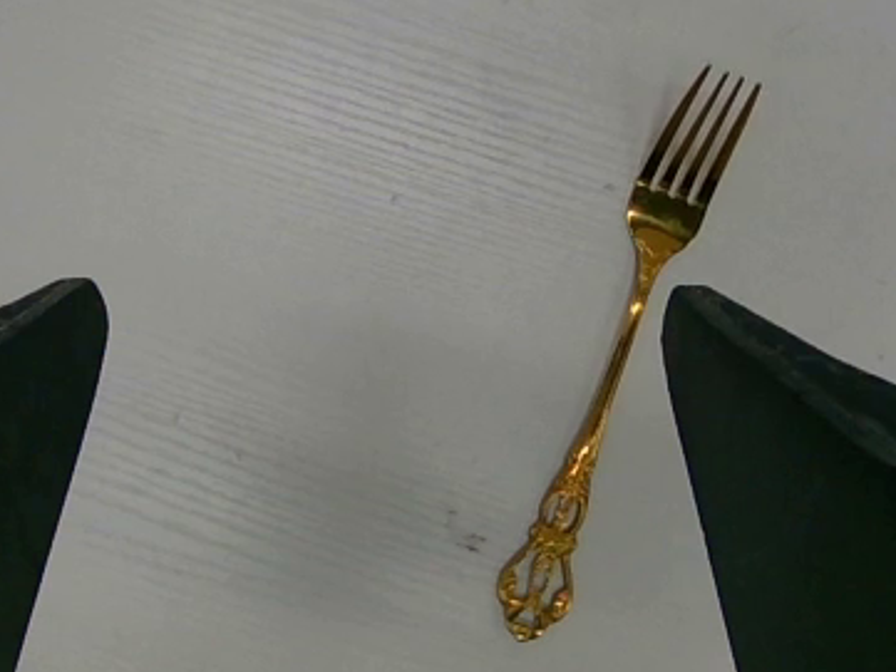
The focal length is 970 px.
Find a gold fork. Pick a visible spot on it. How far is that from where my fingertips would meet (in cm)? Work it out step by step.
Where the fingertips would meet: at (383, 302), depth ≈ 14.9 cm
Gold fork: at (668, 199), depth ≈ 33.6 cm
Forward = object depth - fingertip depth = 33.6 - 14.9 = 18.7 cm
Right of the fingertips ≈ 9.2 cm
Down from the fingertips ≈ -1.4 cm
Distance = √(forward² + right² + down²) = √(18.7² + 9.2² + (-1.4)²) = 20.9 cm
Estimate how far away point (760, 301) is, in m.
0.339
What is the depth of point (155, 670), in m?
0.322
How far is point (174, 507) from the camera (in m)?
0.326
